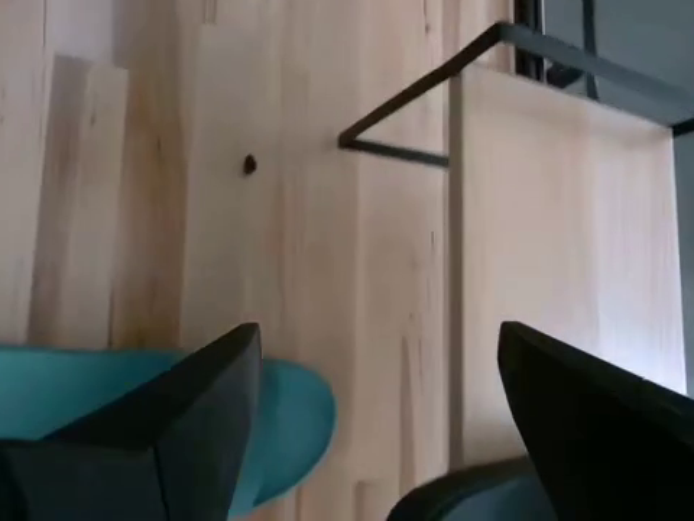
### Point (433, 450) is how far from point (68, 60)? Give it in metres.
0.403

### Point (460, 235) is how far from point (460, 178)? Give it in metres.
0.030

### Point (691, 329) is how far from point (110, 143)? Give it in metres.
2.543

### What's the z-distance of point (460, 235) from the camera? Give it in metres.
0.245

